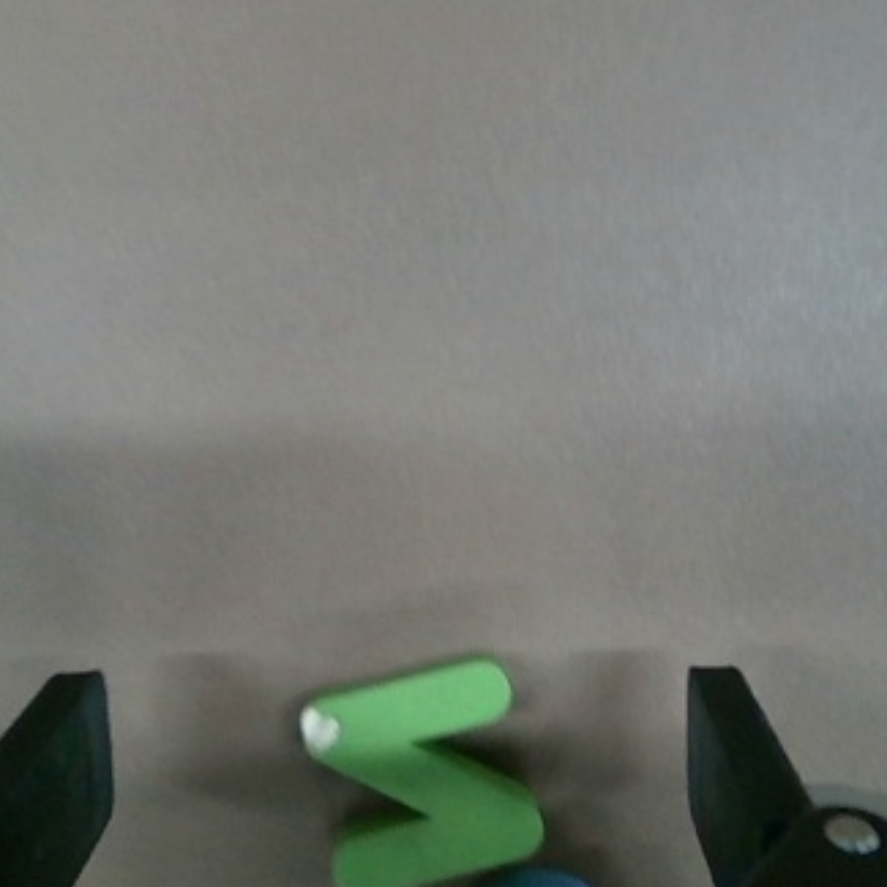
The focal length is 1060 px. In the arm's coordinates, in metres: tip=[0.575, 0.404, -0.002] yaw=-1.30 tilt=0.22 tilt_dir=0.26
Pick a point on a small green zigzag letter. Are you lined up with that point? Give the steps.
Small green zigzag letter: at (421, 779)
Going straight down, the gripper lands at: (397, 694)
Error right in the image ≈ 0.003 m
Error up in the image ≈ -0.010 m
Image right, in the arm's axes = (cos(yaw), sin(yaw)) = (cos(-1.30), sin(-1.30)) = (0.267, -0.964)
Image up, in the arm's axes = (-sin(yaw), cos(yaw)) = (0.964, 0.267)
Move = error right × image right + error up × image up = 0.003 × (0.267, -0.964) + (-0.010) × (0.964, 0.267) = (-0.009, -0.006) m
Target = tip + move = (0.575, 0.404) + (-0.009, -0.006) = (0.566, 0.398) m
Distance to move = √((-0.009)² + (-0.006)²) = 0.011 m
Lined up (within 0.02 m)? 0.011 < 0.02, so yes
